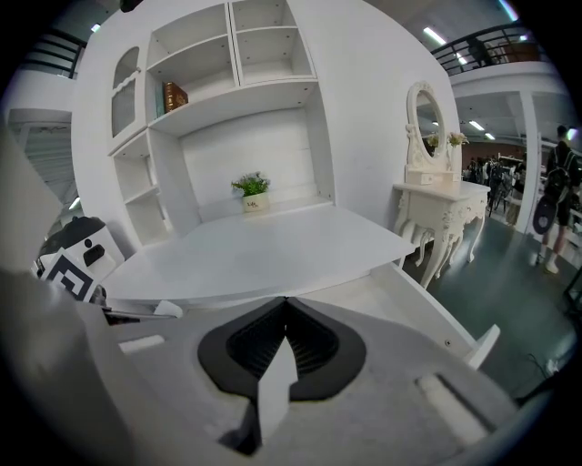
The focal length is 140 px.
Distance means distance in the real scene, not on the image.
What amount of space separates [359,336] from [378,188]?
1.01 metres

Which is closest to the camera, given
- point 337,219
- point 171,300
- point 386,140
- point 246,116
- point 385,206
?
point 171,300

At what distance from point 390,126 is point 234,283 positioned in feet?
3.85

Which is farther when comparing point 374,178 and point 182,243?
point 374,178

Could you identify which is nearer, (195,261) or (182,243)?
(195,261)

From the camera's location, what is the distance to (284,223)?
460 mm

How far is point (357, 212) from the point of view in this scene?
0.86 m

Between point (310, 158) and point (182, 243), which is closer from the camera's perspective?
point (182, 243)

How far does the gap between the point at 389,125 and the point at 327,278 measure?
3.513ft

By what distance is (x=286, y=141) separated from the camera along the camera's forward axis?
0.64m

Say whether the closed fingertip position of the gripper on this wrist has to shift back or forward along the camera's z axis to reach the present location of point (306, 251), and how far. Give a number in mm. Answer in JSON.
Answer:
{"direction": "forward", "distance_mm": 179}

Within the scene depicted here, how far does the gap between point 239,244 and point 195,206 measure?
0.51m

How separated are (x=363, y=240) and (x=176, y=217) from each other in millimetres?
698

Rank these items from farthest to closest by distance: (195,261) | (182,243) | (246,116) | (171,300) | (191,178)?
(191,178), (246,116), (182,243), (195,261), (171,300)

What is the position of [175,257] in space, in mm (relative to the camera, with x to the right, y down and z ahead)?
(-362, 83, 360)

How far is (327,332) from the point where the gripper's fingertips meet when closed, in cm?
5.3

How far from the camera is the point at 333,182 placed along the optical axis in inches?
20.63

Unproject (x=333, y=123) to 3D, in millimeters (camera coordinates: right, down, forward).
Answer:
(239, -593, 626)

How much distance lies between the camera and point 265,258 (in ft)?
0.95

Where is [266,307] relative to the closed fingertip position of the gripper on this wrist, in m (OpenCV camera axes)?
(-0.009, 0.000, -0.019)

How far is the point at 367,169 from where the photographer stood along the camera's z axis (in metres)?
0.76

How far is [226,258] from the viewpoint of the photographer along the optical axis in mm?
308

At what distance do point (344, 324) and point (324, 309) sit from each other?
0.02 m

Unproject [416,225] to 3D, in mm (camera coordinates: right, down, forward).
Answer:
(1181, -52, 1009)

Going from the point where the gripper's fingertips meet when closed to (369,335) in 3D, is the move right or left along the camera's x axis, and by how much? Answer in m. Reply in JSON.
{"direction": "right", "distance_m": 0.046}

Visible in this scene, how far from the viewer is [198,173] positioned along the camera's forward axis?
2.067 ft

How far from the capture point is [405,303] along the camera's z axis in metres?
0.21
